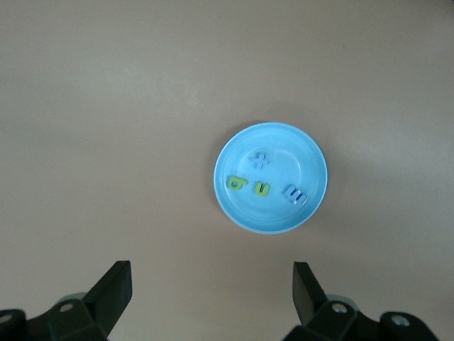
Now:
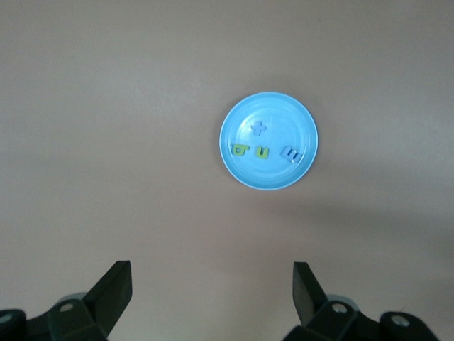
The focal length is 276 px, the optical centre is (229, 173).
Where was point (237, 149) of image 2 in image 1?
[233, 182]
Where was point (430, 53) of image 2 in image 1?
out of view
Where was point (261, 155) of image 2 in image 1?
[260, 192]
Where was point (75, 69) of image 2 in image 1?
[46, 63]
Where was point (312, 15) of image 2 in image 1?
[338, 39]
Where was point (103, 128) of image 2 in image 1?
[75, 139]
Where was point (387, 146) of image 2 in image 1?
[400, 197]
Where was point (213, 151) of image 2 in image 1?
[204, 181]
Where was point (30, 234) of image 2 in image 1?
out of view
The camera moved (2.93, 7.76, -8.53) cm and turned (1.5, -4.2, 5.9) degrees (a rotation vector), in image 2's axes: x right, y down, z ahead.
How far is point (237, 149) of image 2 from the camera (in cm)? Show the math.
Match in image 1: (233, 182)
Lens distortion: small
Corrected for the turn = (233, 182) rotated by (-1.5, 4.2, -5.9) degrees = (255, 188)
Parallax in y = 188 - 149 = 39 px
Pixels from centre = 188 - 173 = 15 px
Depth = (focal length * move down - pixels from centre * move ahead) / parallax = (276 * 7.76 - 15 * (-8.53)) / 39 = (2141.76 - (-127.95)) / 39 = 2269.71 / 39 = 58.2 cm
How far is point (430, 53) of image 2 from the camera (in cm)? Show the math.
Match in image 1: out of view, so can't triangulate
Depth by eye ≈ 53.3 cm
